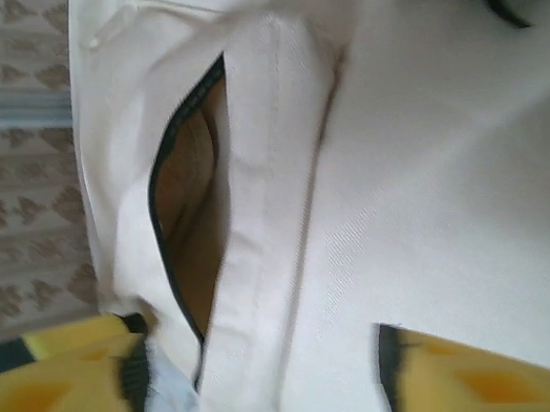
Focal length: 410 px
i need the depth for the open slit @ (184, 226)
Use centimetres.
around 22.9 centimetres

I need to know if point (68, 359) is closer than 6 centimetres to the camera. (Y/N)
N

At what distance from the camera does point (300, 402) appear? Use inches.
around 7.9 inches

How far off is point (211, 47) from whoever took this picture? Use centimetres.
around 16.7 centimetres

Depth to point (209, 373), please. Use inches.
around 7.8 inches

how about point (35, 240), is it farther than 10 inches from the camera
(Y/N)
Y

